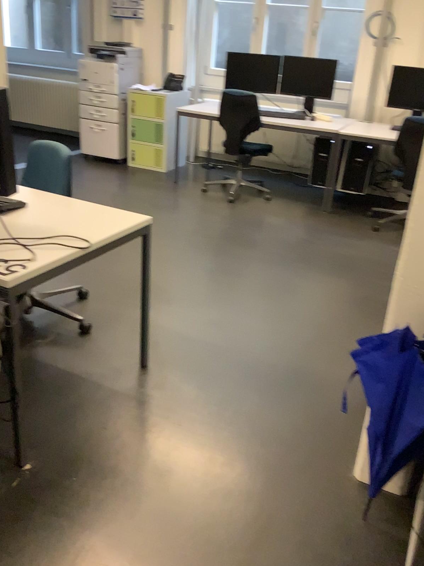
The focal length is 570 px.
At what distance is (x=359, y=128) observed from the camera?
4.80m

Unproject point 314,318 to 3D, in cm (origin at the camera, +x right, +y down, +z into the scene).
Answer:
(58, 20, 320)

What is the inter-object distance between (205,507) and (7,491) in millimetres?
663

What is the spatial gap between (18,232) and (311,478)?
1398 mm

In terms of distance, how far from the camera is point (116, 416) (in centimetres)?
232

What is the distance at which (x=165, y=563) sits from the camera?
5.63ft

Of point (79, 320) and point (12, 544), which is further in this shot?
point (79, 320)

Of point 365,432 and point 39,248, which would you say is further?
point 39,248

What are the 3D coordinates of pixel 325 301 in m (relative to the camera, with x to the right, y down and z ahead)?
(0.68, 0.11, 3.39)

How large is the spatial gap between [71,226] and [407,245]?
4.07ft

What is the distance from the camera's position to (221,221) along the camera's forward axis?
4.68 m

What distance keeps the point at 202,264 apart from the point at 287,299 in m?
0.70

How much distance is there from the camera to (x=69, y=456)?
209 centimetres

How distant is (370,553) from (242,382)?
3.17 ft

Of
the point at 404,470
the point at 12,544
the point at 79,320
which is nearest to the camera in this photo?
the point at 12,544

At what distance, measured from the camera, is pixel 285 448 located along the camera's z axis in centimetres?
221

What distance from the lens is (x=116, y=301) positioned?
128 inches

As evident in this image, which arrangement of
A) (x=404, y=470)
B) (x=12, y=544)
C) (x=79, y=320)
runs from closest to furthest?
(x=12, y=544), (x=404, y=470), (x=79, y=320)

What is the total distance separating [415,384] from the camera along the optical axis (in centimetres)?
165

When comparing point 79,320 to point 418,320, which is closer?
point 418,320

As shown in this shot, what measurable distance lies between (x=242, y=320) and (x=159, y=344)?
1.71ft

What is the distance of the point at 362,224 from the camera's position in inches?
190

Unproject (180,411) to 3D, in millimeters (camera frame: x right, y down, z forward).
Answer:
(-129, 535, 2390)
